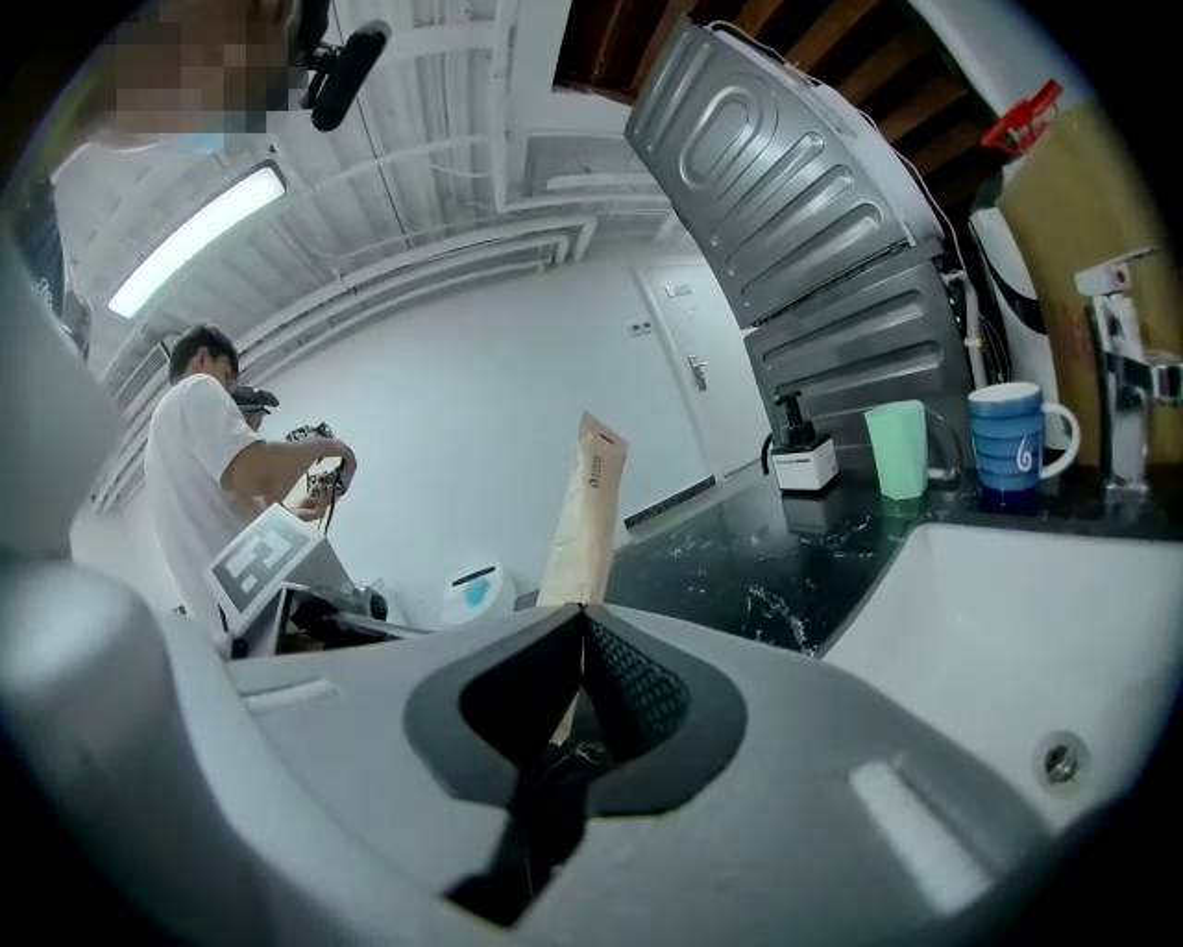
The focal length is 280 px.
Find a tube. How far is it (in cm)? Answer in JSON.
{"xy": [579, 511], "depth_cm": 16.0}
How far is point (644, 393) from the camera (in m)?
2.139
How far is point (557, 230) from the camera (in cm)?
166.6
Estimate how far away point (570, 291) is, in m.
2.020
